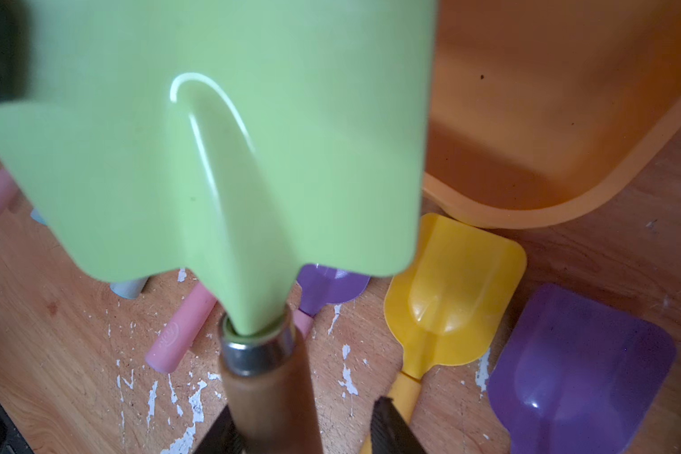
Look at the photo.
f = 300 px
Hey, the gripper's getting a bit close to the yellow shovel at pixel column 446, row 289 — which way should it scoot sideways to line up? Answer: right
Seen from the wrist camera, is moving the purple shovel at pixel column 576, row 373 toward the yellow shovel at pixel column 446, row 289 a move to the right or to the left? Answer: left
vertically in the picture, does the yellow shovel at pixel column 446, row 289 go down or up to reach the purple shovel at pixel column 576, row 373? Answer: down
